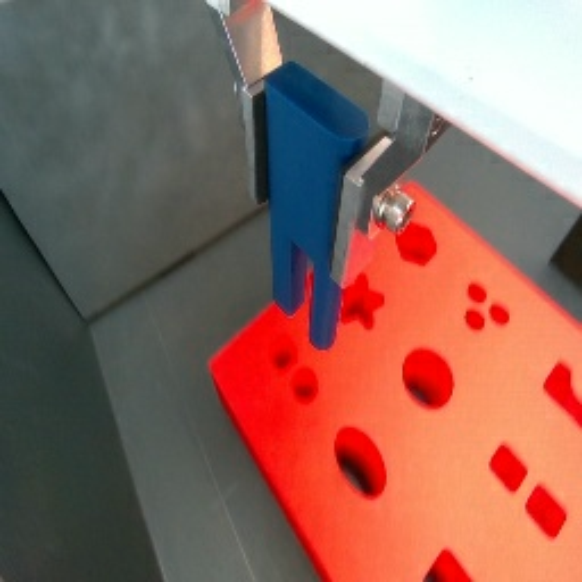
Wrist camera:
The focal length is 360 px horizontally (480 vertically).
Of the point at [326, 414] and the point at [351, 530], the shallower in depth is the point at [351, 530].
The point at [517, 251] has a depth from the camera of 0.36m.
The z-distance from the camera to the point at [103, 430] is 0.28m.
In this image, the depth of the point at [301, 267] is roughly 0.18m.
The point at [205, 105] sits 0.36m from the camera.
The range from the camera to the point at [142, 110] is 0.34m.
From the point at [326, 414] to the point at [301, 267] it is 0.10m.
